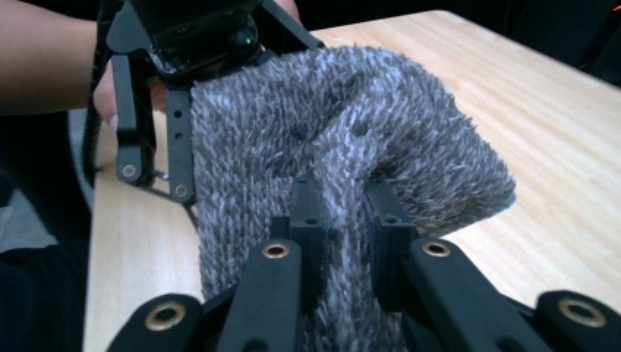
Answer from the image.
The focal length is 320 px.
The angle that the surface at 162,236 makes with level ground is 0°.
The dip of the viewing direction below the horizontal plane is 46°.
